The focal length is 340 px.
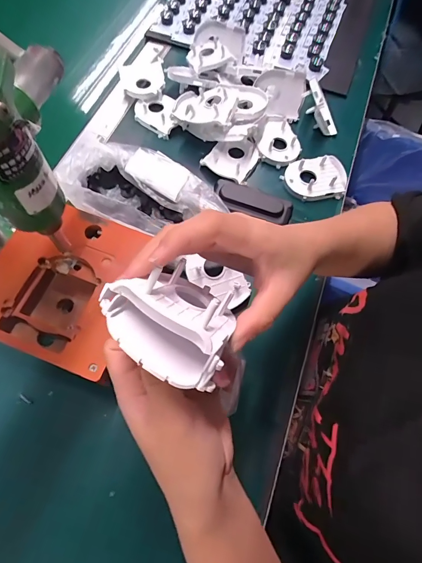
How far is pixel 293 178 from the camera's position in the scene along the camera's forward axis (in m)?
0.467

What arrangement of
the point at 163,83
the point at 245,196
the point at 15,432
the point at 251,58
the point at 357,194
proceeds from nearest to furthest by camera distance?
the point at 15,432 → the point at 245,196 → the point at 163,83 → the point at 251,58 → the point at 357,194

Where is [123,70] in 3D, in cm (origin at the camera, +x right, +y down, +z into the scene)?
(-13.5, -32.8, 50.8)

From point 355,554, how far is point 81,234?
336 mm

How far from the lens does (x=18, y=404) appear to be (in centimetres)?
35.6

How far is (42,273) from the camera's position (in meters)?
0.346

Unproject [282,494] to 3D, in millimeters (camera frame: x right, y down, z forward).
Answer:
(66, 195, 330)

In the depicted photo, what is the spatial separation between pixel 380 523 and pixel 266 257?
16.7 centimetres

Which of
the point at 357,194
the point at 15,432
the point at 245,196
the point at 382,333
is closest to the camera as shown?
the point at 382,333

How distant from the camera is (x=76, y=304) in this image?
1.183ft

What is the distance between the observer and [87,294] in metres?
0.362

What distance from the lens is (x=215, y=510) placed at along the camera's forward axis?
0.210 metres

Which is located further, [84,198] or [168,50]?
[168,50]

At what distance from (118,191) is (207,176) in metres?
0.126

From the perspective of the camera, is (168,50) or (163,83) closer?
(163,83)

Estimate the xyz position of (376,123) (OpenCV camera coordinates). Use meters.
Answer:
(0.358, -0.345, 0.724)

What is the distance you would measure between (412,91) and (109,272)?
1.012 meters

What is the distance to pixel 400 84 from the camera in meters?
0.892

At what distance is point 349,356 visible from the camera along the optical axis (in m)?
0.282

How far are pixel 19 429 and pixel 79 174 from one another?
286 mm

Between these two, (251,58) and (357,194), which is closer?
(251,58)

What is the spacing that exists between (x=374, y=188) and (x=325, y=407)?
2.273 feet

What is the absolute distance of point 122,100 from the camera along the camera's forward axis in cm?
49.7
